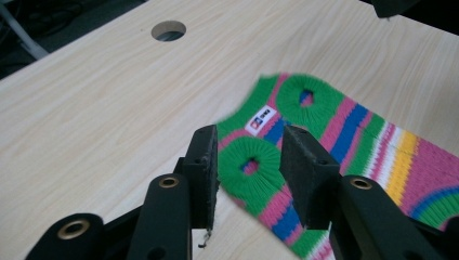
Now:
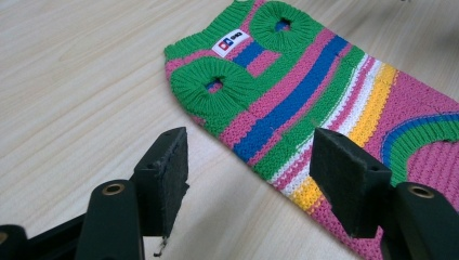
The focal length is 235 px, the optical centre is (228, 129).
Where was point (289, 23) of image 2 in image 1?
[312, 94]
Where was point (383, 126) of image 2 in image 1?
[408, 199]
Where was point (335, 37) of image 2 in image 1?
[355, 106]
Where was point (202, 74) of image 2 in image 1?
[239, 154]
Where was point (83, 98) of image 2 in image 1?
[141, 181]
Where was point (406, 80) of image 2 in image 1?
[427, 148]
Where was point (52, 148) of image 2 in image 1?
hidden
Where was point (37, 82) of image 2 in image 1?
[103, 169]
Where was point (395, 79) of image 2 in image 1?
[417, 148]
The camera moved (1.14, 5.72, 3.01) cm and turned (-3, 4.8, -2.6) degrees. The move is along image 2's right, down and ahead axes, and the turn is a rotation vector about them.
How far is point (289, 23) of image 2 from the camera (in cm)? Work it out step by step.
Same point in image 1: (312, 94)
Lens distortion: small
Without the rotation = (312, 94) rotated by (3, -4.8, 2.6) degrees = (293, 86)
Disparity in y = 86 − 23 = 63 px
Pixels from centre = 86 − 129 = -43 px
Depth = (focal length × move down − pixels from centre × move ahead) ÷ disparity = (235 × 5.72 − (-43) × 3.01) ÷ 63 = (1344.2 − (-129.43)) ÷ 63 = 1473.63 ÷ 63 = 23.4 cm
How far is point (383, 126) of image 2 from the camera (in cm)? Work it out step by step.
Same point in image 1: (408, 199)
Lens distortion: small
Without the rotation = (408, 199) rotated by (3, -4.8, 2.6) degrees = (374, 189)
Disparity in y = 189 − 126 = 63 px
Pixels from centre = 189 − 129 = 60 px
Depth = (focal length × move down − pixels from centre × move ahead) ÷ disparity = (235 × 5.72 − 60 × 3.01) ÷ 63 = (1344.2 − 180.6) ÷ 63 = 1163.6 ÷ 63 = 18.5 cm
